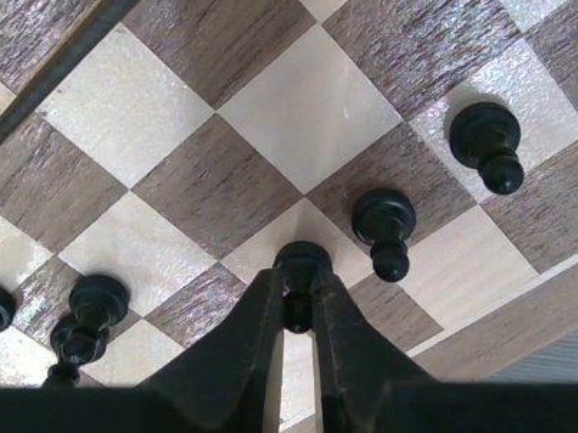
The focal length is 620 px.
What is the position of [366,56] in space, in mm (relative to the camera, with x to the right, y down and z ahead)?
(17, -34, 132)

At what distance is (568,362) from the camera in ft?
0.71

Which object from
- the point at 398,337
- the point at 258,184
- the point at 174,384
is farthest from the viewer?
the point at 398,337

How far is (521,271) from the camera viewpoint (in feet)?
0.54

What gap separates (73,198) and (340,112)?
69 mm

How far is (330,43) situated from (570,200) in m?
0.07

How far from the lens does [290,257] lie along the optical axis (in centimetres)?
15.7

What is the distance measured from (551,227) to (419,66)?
0.185ft

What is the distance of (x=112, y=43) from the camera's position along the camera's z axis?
0.13m

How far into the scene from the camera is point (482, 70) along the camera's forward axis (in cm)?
13.3

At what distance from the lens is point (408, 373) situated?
0.277 ft

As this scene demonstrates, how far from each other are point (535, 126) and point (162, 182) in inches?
3.48

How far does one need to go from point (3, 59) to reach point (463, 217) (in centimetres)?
11.2

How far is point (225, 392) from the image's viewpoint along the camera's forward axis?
7.7cm

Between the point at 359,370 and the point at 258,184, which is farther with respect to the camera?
the point at 258,184

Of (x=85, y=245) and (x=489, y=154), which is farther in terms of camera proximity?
(x=85, y=245)

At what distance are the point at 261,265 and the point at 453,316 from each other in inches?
2.20

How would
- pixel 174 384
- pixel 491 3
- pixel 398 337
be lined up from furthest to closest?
pixel 398 337
pixel 491 3
pixel 174 384

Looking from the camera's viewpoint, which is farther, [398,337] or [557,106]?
[398,337]

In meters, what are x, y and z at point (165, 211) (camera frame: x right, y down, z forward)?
(-0.030, -0.001, 0.156)

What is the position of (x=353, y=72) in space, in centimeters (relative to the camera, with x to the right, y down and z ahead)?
(1.4, -3.1, 13.4)

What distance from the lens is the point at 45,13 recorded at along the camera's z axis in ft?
0.42

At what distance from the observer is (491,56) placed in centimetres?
13.1
